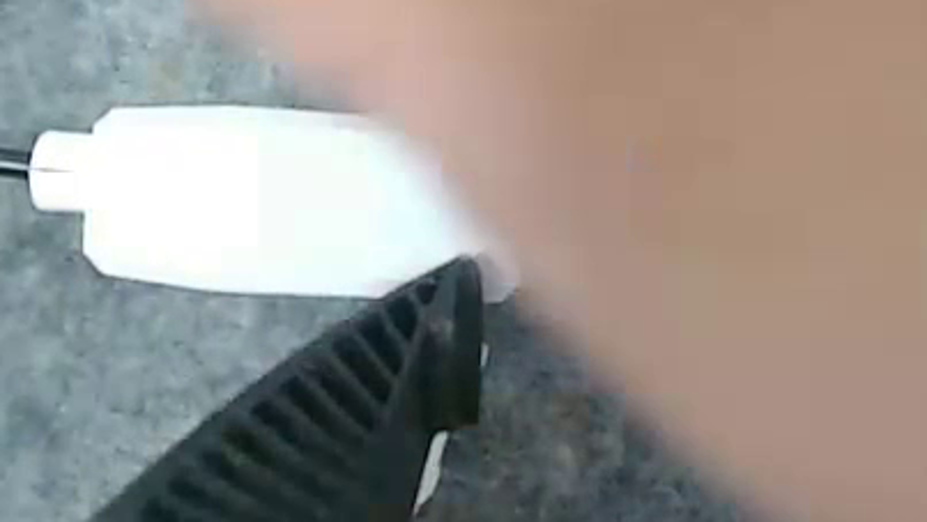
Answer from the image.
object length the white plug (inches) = 2.2
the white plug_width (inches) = 1.0
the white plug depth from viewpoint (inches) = 5.4
